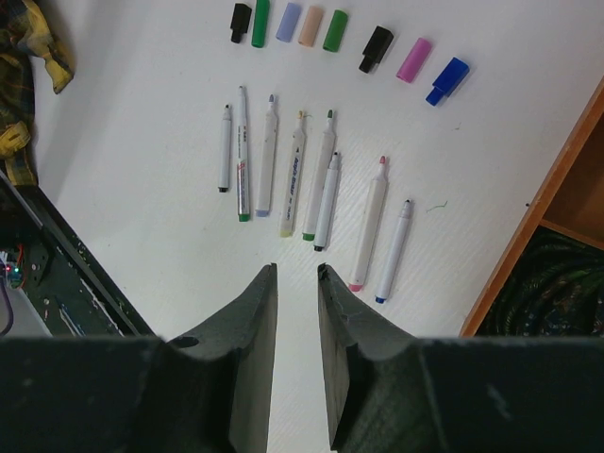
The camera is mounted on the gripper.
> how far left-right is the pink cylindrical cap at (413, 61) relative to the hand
Right: 86mm.
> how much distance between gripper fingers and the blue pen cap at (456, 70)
200mm.
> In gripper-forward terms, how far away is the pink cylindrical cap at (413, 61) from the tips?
187mm.
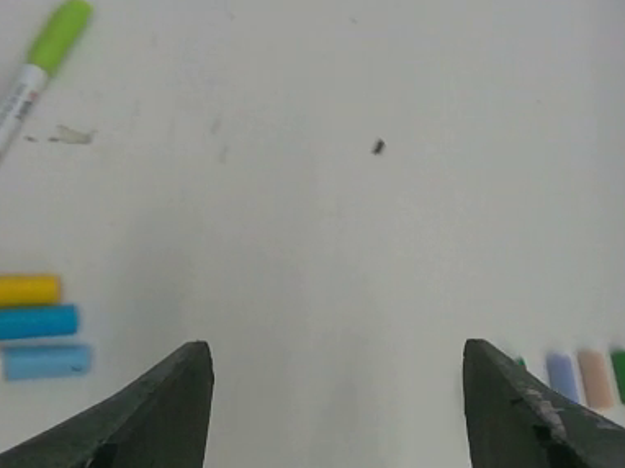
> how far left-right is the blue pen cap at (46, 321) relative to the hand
Left: 113mm.
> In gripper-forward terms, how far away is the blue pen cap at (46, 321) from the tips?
63mm.
